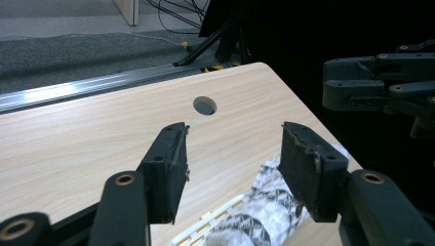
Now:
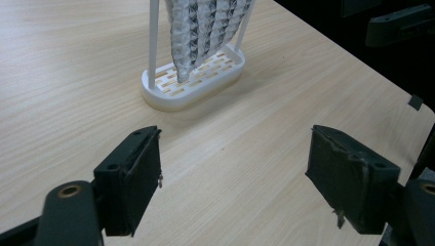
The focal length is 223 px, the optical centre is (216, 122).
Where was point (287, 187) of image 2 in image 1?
out of view
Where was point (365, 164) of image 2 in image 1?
on the gripper
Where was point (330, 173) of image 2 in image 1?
on the gripper
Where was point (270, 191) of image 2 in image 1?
out of view
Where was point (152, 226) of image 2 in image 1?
out of view
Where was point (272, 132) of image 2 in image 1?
out of view
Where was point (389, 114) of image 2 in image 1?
out of view
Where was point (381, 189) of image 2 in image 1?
on the gripper
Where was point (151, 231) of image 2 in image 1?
out of view
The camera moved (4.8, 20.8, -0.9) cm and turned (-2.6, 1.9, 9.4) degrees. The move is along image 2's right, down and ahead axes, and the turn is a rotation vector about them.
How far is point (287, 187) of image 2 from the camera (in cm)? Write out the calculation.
Match in image 1: out of view, so can't triangulate
Estimated depth ≈ 25.4 cm
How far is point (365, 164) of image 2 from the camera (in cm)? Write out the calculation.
Match in image 1: it moves with the camera, so can't triangulate
Estimated depth ≈ 6.7 cm
